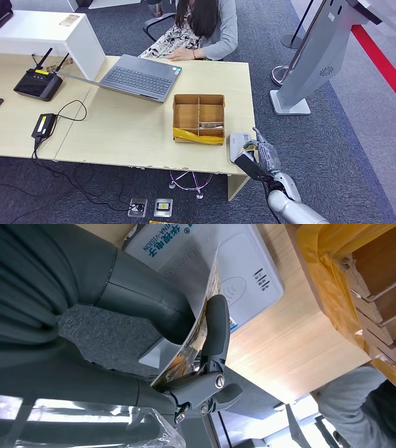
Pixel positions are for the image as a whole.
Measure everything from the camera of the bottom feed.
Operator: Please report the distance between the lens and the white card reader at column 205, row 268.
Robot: about 14.3 centimeters
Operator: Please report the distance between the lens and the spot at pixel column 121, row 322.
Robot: about 112.8 centimeters
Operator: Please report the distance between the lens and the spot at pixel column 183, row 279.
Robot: about 14.4 centimeters
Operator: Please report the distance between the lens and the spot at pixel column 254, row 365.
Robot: about 33.2 centimeters
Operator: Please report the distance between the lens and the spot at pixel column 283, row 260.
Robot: about 19.6 centimeters
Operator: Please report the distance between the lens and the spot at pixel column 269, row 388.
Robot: about 43.0 centimeters
